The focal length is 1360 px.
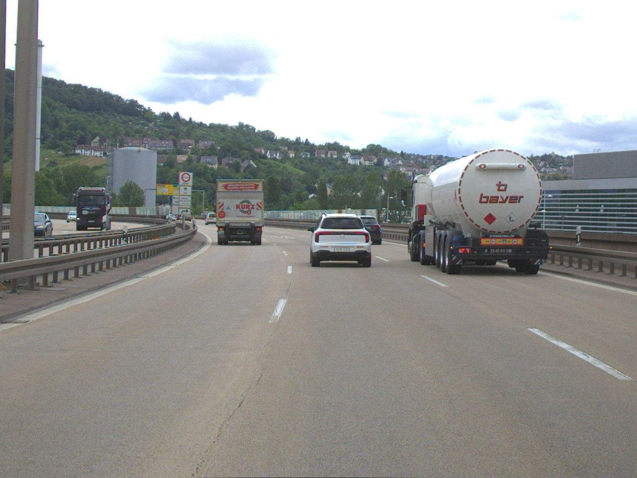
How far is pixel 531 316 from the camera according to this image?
69.1 ft

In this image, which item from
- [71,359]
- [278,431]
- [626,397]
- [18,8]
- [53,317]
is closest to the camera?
[278,431]

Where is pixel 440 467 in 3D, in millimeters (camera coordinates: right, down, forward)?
(756, 1402, 8438)

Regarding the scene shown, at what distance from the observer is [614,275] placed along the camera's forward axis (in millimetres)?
35117

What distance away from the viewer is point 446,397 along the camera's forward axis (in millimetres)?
11566

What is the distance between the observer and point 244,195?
7224 cm

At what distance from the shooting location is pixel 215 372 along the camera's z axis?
13.3 m

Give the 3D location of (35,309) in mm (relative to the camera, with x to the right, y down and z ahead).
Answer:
(-4462, 1104, 21461)

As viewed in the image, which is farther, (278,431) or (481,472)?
(278,431)

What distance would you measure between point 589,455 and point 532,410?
6.65 feet

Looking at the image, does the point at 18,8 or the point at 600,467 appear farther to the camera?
the point at 18,8

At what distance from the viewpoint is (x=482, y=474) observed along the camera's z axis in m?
8.26

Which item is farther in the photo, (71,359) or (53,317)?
(53,317)

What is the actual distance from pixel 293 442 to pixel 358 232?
32.1 meters

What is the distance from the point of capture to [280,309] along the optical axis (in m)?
22.3

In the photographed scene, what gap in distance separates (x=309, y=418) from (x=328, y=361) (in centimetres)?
411

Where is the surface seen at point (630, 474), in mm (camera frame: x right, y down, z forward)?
(1876, 1409, 8239)

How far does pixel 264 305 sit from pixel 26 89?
674 centimetres

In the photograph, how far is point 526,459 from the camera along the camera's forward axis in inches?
342

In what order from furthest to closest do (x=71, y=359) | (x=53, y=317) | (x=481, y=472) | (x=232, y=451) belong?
(x=53, y=317), (x=71, y=359), (x=232, y=451), (x=481, y=472)

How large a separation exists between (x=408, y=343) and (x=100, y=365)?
13.8 ft

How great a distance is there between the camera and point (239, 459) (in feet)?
28.1

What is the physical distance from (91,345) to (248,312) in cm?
599
